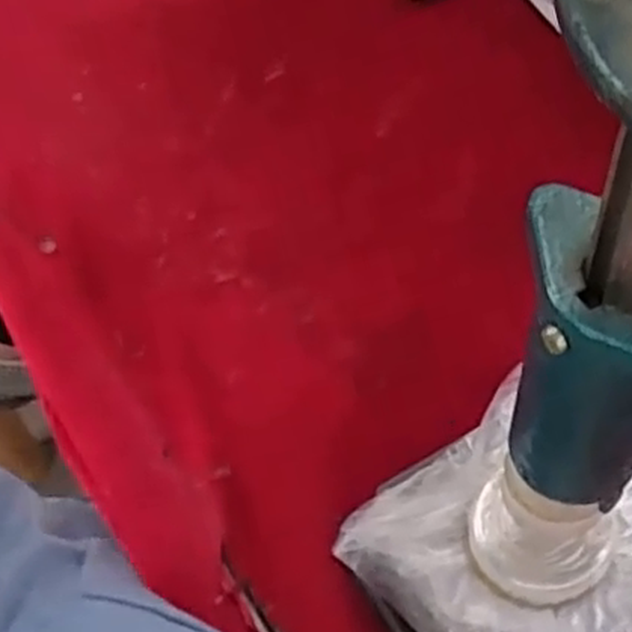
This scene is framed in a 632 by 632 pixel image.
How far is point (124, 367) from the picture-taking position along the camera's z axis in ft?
1.534

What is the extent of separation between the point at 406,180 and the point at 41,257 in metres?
0.199

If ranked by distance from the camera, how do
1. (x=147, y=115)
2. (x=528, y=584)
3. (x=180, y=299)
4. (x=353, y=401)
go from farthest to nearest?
1. (x=147, y=115)
2. (x=180, y=299)
3. (x=353, y=401)
4. (x=528, y=584)

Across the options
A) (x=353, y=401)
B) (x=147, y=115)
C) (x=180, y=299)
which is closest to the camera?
(x=353, y=401)

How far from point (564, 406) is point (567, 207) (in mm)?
63

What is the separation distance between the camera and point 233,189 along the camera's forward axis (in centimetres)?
53.0

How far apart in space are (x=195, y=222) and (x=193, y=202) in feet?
0.051

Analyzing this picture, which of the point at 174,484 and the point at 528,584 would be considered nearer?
the point at 528,584

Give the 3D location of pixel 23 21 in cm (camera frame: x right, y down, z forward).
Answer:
(-18.2, -18.7, 62.1)

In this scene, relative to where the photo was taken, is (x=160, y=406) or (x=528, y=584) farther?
(x=160, y=406)

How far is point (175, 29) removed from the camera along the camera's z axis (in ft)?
1.981

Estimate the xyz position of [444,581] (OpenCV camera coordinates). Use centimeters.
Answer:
(5.1, 10.5, 35.2)

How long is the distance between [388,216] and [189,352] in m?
0.130

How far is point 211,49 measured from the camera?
587 millimetres

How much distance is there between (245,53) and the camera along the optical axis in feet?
1.908

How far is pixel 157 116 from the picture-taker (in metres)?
0.567

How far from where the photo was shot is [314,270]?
48.5cm

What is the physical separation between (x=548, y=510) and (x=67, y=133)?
371 mm

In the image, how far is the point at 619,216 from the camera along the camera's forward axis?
19.6 cm

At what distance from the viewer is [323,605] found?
15.23 inches

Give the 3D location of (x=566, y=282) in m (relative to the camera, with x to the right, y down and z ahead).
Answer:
(0.064, -0.009, 0.224)

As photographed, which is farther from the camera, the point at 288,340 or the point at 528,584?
the point at 288,340

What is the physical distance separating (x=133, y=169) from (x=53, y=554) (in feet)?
0.859
